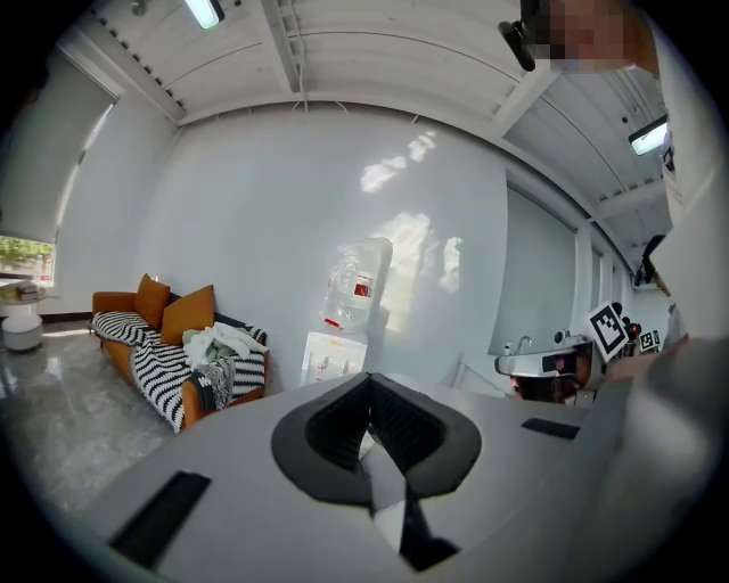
In the real scene, point (280, 362) and point (234, 240) are separated by 98.0 cm, point to point.
The z-distance from the camera to point (416, 263) is 113.2 cm.
In this image, the depth of point (219, 298) is roughly 108.5 cm.
The real-world distance between point (441, 203) and point (219, 298) is approximately 184.0 cm.
As the crow flies, point (292, 281) to point (416, 263) is 84.9 cm.
Seen from the camera, point (280, 362) lies at a depth of 108.7 cm.
